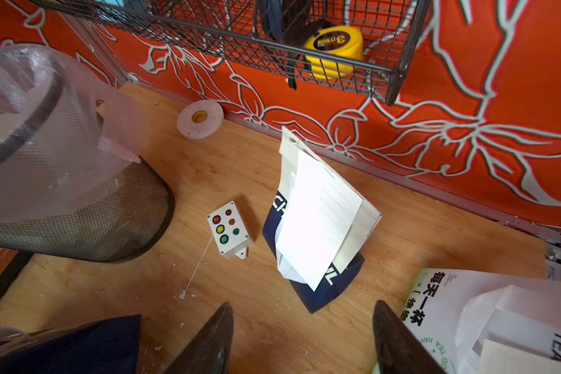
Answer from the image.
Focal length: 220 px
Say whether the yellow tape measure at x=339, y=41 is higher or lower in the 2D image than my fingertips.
Higher.

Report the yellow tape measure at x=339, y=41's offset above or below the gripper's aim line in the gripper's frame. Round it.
11cm up.

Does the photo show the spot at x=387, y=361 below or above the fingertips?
Below.

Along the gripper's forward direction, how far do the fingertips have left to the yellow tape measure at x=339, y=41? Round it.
18cm.

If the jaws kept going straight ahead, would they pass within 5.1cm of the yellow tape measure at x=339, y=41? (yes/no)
No.

